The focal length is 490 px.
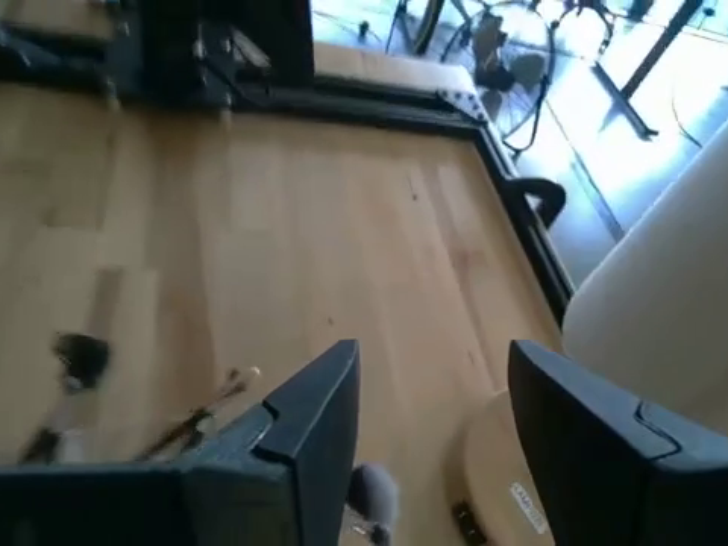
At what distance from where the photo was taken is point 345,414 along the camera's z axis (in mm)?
86

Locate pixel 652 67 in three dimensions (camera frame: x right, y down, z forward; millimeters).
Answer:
(1911, -1360, 3104)

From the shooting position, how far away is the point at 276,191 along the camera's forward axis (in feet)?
1.605

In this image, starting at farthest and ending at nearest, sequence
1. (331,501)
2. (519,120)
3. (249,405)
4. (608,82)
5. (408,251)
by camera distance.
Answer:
(608,82) > (519,120) > (408,251) > (249,405) > (331,501)

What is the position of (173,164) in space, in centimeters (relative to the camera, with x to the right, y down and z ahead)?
(-18.0, -10.3, 47.7)

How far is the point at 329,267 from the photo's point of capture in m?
0.447

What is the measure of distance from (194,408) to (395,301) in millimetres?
188

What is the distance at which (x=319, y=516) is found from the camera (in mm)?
71

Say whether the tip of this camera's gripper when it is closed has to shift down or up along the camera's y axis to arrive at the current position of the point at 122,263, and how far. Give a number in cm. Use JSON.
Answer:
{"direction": "up", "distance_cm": 2.7}

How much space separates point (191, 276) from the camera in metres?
0.406

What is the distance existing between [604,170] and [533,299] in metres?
2.268

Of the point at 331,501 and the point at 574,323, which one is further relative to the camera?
the point at 574,323

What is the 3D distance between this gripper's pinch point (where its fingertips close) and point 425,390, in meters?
0.296

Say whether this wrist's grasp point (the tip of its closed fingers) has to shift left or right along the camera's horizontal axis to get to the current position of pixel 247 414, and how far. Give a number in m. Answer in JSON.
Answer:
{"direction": "left", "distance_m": 0.034}

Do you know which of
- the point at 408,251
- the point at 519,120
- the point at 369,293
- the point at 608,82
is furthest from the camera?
the point at 608,82

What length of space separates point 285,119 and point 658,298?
478 millimetres

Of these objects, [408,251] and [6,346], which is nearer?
[6,346]

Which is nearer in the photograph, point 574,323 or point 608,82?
point 574,323

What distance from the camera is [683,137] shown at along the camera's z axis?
2.910 metres

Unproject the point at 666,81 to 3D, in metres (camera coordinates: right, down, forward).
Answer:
(2.107, -1.337, 3.261)

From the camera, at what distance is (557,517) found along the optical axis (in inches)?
3.17

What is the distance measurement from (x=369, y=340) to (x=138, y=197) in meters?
0.238

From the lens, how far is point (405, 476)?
346 millimetres

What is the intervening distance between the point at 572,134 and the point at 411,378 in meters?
2.575

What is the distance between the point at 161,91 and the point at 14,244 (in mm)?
213

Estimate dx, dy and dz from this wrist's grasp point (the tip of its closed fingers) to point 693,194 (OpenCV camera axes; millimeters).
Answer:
(104, -48, 64)

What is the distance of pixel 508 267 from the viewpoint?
505mm
